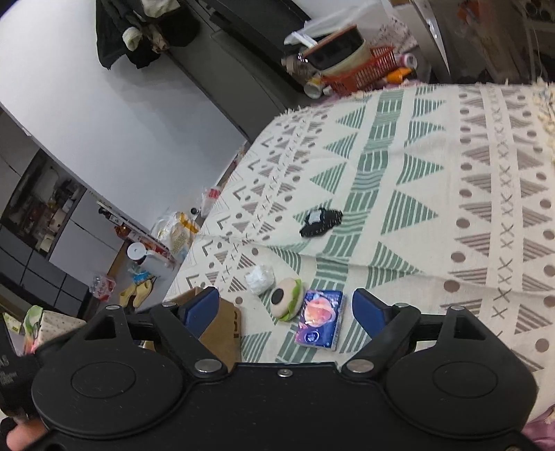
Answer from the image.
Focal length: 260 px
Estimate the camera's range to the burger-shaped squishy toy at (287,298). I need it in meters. roughly 0.336 meters
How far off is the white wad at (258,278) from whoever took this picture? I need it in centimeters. roughly 39.4 centimeters
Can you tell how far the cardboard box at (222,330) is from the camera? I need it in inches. roughly 14.1 inches
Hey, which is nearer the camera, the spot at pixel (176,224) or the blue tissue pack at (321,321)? the blue tissue pack at (321,321)
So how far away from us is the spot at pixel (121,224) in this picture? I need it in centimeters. roughly 152.2 centimeters
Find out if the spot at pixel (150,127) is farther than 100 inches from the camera no
